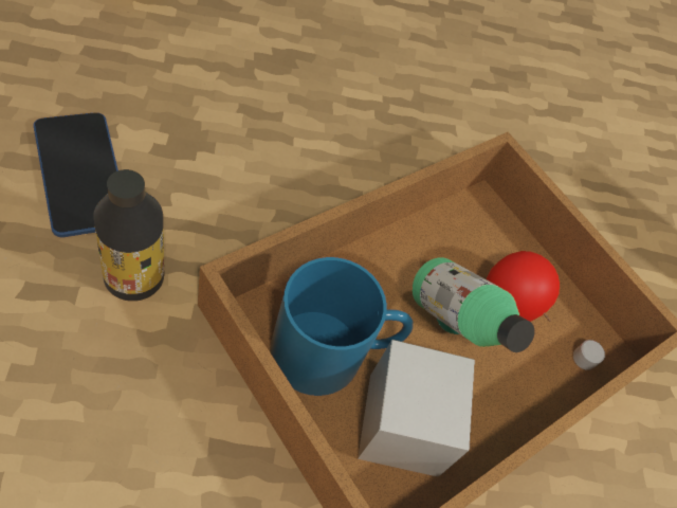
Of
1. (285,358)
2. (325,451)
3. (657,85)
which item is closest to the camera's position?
(325,451)

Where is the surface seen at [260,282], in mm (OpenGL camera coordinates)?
(-79, -29, -724)

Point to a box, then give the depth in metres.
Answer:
(418, 410), 0.599 metres

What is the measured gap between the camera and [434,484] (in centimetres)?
65.5

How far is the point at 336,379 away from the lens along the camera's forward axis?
0.651m

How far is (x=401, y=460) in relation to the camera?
63.8 cm

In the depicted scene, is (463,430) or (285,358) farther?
(285,358)

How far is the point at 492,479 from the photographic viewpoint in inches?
23.33

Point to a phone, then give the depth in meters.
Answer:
(74, 168), 0.756 meters

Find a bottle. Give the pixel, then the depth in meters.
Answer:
[130, 237], 0.609 meters

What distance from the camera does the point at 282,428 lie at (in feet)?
2.073

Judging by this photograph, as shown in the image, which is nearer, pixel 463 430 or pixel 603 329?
pixel 463 430

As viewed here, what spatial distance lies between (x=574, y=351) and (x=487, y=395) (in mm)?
119

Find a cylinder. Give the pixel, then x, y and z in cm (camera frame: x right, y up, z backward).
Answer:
(588,355), at (26.4, -10.7, -73.9)

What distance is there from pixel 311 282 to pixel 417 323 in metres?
0.142

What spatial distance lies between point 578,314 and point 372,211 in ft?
0.867

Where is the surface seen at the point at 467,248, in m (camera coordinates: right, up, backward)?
(0.148, 0.007, -0.810)

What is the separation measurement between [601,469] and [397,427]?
25.1 centimetres

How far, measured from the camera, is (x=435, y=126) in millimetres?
909

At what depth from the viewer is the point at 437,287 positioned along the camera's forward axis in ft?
2.168

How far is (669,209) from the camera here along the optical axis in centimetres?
91.3
